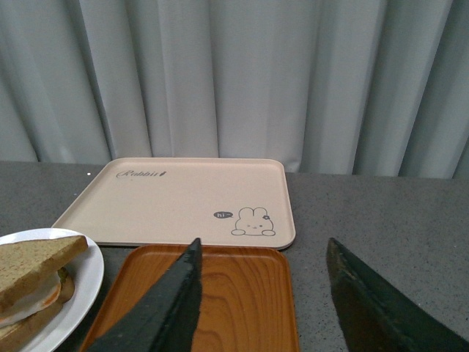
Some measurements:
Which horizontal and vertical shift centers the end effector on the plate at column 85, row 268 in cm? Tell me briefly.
That's 20.0 cm to the left and 21.4 cm down.

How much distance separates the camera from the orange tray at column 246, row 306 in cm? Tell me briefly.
Its depth is about 34.3 cm.

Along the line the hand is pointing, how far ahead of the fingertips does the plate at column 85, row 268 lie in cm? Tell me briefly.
Roughly 18.7 cm ahead of the tips.

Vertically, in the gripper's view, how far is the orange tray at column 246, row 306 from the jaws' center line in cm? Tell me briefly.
Nudge it 23.2 cm down.

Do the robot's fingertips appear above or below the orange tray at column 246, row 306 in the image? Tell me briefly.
The robot's fingertips appear above the orange tray at column 246, row 306 in the image.

